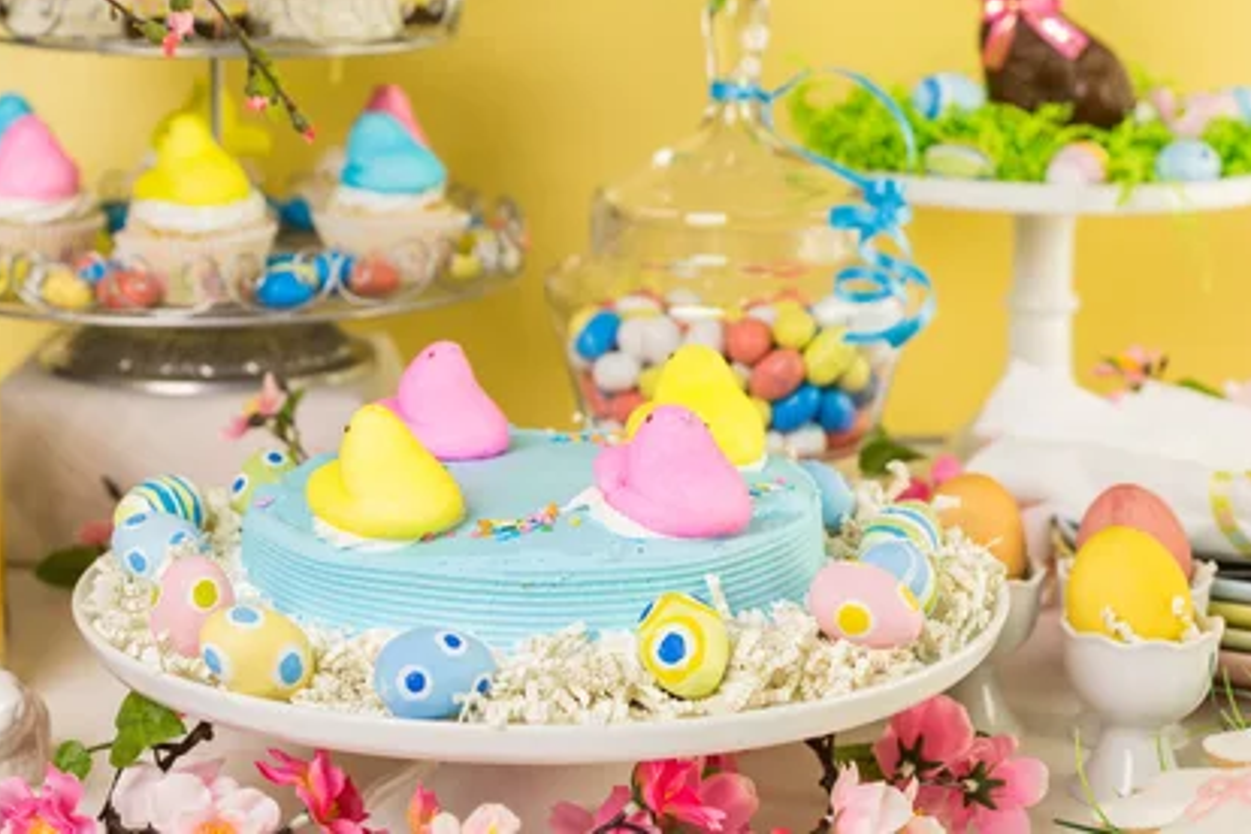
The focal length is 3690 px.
Checking: how far is the glass candy jar from my camera right now? Measure in centimeters. No need to be exact. Answer in a sentence.
Answer:
The glass candy jar has a depth from the camera of 166 cm.
nearer the camera? the chocolate bunny or the white cake platter at [536, 735]
Answer in a sentence.
Answer:
Between the chocolate bunny and the white cake platter at [536, 735], the lens is nearest to the white cake platter.
The glass candy jar at [741, 264] and the white pedestal cake stand at [1056, 240]: distance? Measure in centimeters. No need to be exact. Answer in a sentence.
Answer:
From the glass candy jar at [741, 264] to the white pedestal cake stand at [1056, 240] it is 27 cm.
Does the white pedestal cake stand at [1056, 240] fall at a range of less than 100 cm from the camera?
Answer:
No
Please tell me the depth of the spot at pixel [25, 400] as seen from the camera. Measure in centimeters. No need to be exact. Answer in a sentence.
Answer:
Along the camera's viewing axis, the spot at pixel [25, 400] is 164 cm out.
Please report the distance between the lens and the spot at pixel [137, 623]. Measure in centimeters. No need to be exact. Answer in a sentence.
Answer:
In this image, the depth of the spot at pixel [137, 623] is roughly 128 cm.
For this image, determine the depth of the spot at pixel [1231, 572]. Measure in centimeters. No need to be exact. Answer in a sentence.
Answer:
In camera coordinates, the spot at pixel [1231, 572] has a depth of 145 cm.
